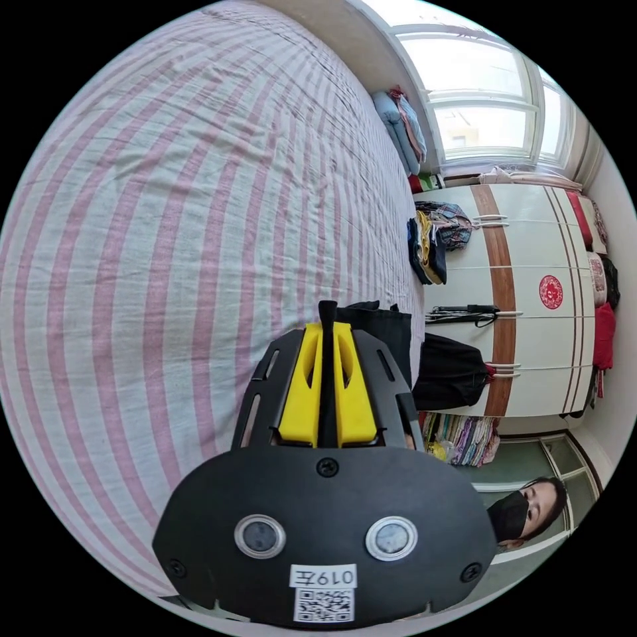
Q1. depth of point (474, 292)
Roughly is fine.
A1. About 205 centimeters from the camera.

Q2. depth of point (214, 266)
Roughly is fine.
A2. About 19 centimeters from the camera.

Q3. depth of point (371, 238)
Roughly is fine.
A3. About 56 centimeters from the camera.

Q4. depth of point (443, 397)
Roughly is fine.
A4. About 204 centimeters from the camera.

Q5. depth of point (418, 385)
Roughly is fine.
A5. About 218 centimeters from the camera.

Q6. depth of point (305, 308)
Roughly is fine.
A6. About 32 centimeters from the camera.

